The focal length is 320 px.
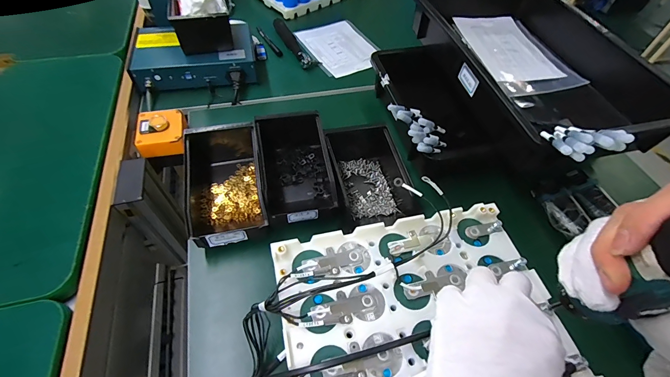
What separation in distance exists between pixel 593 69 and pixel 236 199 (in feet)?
2.366

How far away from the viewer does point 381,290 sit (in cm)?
28.4

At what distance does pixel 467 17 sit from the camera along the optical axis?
26.58 inches

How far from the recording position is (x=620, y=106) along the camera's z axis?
0.602 metres

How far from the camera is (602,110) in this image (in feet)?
1.763

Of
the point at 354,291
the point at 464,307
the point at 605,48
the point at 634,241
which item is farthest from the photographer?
the point at 605,48

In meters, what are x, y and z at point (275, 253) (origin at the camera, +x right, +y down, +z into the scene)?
(-0.054, 0.059, 0.285)

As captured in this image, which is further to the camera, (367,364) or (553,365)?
(367,364)

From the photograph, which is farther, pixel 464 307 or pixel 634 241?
pixel 464 307

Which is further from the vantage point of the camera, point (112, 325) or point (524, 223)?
point (524, 223)

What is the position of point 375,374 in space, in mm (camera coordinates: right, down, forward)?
(32, 144, 245)

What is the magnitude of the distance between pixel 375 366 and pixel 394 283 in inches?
2.73

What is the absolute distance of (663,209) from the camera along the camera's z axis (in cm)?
16.5

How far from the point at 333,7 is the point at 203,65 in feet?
1.522

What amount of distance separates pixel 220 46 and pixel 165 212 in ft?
1.133

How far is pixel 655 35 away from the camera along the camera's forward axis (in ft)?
6.524

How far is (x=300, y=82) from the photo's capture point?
2.225 ft

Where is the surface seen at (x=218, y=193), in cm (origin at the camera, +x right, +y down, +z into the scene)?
(-18.4, 0.8, 49.7)

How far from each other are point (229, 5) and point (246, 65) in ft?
1.097

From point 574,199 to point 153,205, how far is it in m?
0.651

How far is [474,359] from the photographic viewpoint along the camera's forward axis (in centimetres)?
19.4

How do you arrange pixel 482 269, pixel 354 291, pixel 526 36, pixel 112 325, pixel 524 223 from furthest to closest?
pixel 526 36
pixel 524 223
pixel 112 325
pixel 354 291
pixel 482 269

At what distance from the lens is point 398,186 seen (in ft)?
1.699
